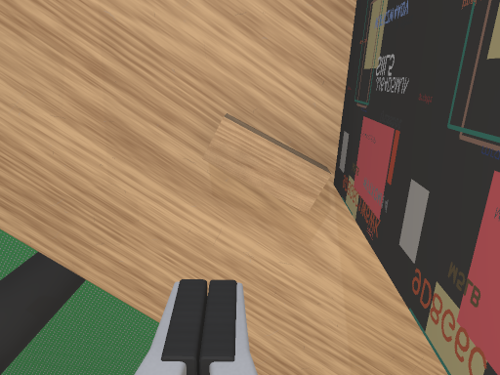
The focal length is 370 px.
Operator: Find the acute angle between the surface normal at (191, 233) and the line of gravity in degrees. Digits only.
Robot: 0
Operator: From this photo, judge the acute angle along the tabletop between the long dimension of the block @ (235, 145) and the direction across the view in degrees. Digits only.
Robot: 28
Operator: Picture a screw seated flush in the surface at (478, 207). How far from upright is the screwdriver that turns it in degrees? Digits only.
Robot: 90
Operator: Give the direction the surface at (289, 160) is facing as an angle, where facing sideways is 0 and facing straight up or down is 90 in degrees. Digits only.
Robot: 90
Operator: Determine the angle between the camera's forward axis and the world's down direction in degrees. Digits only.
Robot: 17
